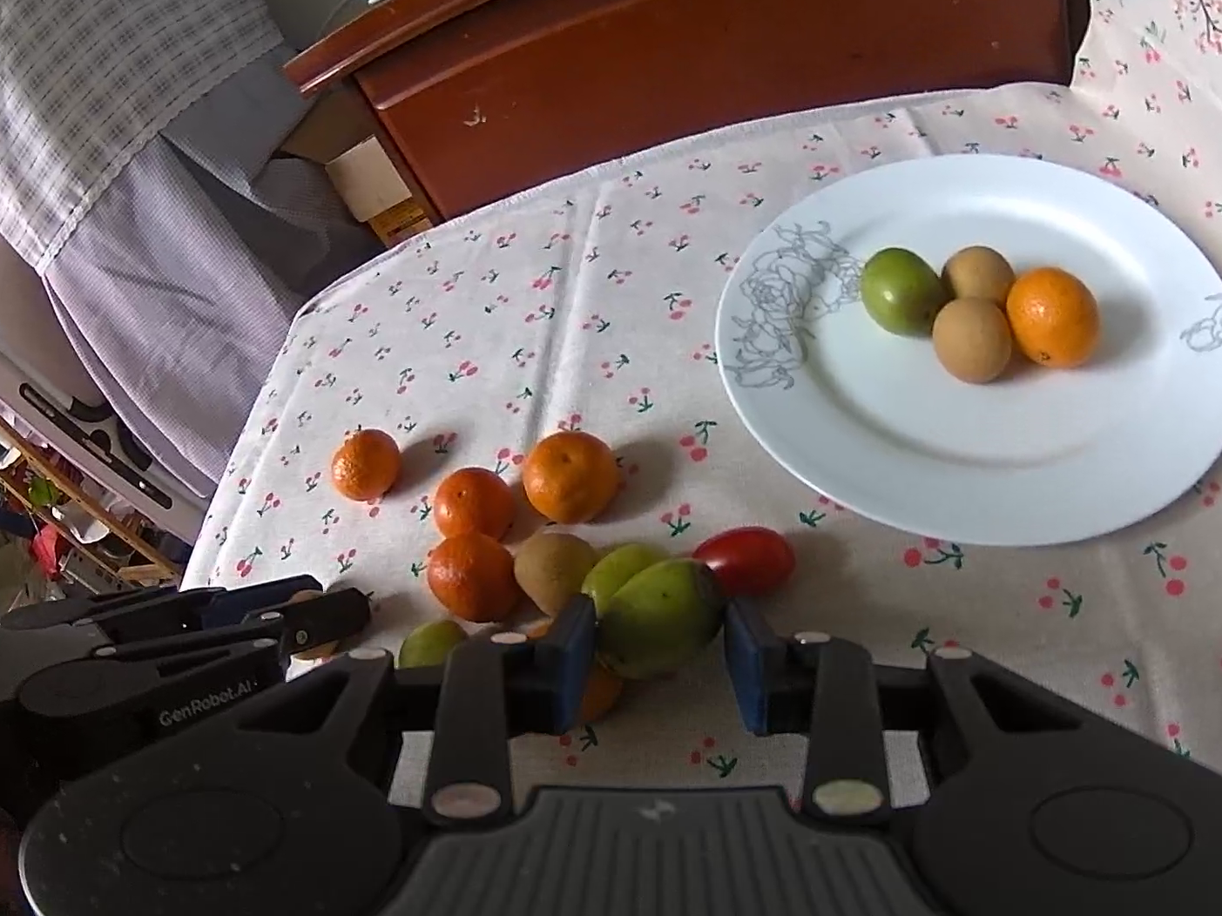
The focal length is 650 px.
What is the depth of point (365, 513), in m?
0.28
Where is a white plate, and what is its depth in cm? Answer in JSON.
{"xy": [1101, 482], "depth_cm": 15.6}
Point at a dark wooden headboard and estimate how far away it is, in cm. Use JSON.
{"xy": [752, 38], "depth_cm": 30.4}
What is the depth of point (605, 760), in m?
0.17
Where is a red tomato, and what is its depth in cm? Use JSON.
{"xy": [746, 561], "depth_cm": 18.0}
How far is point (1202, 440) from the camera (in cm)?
14.5
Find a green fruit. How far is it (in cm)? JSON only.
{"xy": [661, 617], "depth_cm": 13.8}
